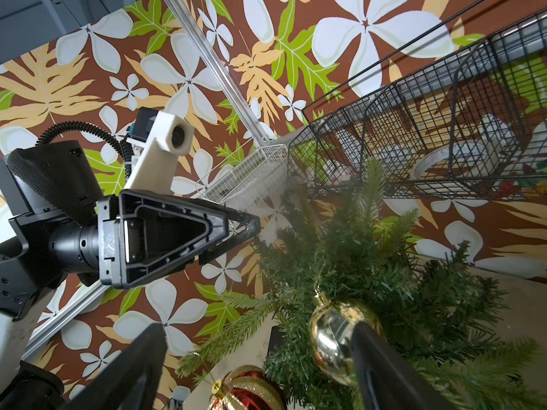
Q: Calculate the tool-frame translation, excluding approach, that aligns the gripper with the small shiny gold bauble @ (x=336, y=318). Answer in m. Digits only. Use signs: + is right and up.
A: [0.058, -0.059]
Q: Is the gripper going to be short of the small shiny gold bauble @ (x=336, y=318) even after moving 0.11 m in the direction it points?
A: no
